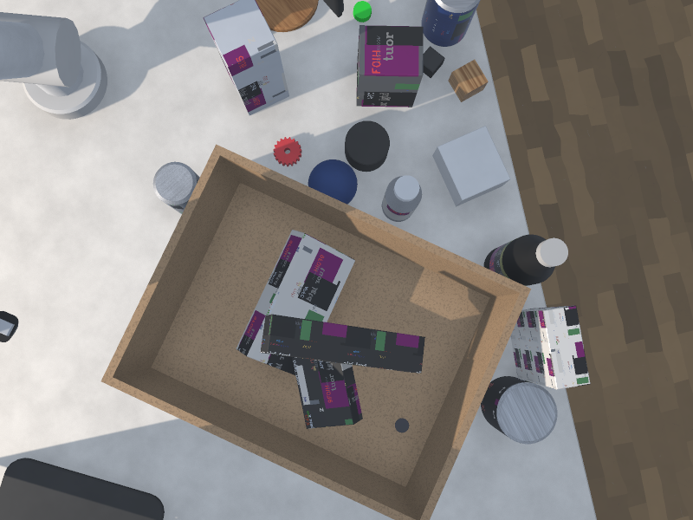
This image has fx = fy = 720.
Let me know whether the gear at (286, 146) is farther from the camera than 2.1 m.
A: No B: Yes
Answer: A
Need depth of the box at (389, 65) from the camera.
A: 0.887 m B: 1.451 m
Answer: A
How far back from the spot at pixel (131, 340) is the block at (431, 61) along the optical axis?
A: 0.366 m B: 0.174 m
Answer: B
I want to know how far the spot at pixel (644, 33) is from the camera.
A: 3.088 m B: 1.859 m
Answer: B
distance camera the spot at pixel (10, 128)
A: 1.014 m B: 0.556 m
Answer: A
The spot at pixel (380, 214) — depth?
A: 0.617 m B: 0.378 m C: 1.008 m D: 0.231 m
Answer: C
